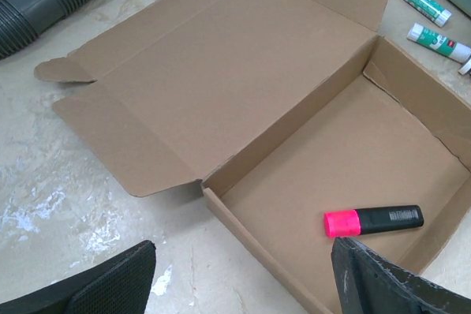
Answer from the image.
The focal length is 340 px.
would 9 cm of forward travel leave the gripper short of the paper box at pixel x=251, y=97 yes
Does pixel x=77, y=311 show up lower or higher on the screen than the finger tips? lower
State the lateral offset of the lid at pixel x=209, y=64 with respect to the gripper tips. left: 5.3 cm
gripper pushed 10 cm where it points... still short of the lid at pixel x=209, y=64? yes
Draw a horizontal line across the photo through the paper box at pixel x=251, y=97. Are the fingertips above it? no
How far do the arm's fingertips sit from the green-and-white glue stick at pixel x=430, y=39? 42.1 cm
